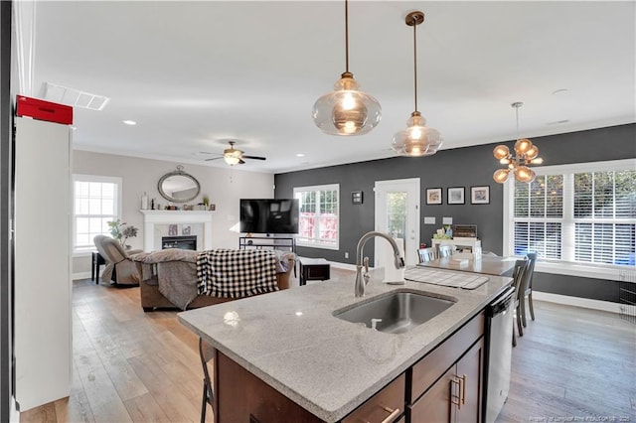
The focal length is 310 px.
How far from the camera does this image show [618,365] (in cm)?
266

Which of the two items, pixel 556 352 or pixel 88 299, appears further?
pixel 88 299

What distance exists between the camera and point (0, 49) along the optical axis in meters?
1.25

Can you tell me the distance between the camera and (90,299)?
14.7ft

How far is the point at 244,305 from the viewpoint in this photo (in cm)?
152

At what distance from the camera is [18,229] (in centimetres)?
195

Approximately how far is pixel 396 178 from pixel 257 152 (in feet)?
9.56

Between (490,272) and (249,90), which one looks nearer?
(490,272)

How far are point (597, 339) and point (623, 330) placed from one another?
56 centimetres

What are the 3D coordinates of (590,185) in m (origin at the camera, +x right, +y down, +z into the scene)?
(3.82, -0.37, 4.32)

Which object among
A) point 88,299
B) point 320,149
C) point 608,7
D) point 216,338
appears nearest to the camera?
point 216,338

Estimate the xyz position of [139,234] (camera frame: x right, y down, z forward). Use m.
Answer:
(-3.74, 0.49, 6.48)

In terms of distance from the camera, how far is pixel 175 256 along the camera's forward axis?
148 inches

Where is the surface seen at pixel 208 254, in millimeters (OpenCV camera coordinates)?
(-1342, 528, 3775)

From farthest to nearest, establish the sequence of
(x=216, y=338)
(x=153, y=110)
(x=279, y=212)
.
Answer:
(x=279, y=212) → (x=153, y=110) → (x=216, y=338)

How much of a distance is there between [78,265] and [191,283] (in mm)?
3554

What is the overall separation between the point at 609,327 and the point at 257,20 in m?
4.80

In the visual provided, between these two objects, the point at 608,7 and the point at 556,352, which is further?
the point at 556,352

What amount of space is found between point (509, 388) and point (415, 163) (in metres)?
4.46

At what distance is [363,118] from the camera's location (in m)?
1.69

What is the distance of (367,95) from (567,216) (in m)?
4.47

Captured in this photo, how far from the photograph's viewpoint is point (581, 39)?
7.30 feet

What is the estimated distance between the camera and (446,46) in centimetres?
234
